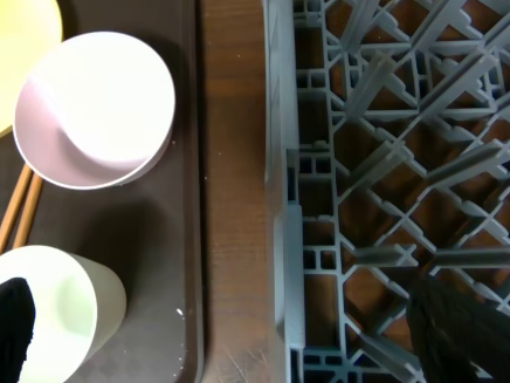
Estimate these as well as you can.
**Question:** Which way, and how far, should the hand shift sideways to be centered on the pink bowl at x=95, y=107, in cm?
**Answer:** From here, 9.6 cm left.

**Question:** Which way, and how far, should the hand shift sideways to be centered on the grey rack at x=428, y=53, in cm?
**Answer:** From here, 16.0 cm right.

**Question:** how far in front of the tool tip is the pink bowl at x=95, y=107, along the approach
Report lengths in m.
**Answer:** Around 0.227 m forward.

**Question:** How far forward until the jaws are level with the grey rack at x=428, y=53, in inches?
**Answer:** Something like 8.7 in.

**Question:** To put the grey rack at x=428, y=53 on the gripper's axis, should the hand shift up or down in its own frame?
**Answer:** You'd move up.

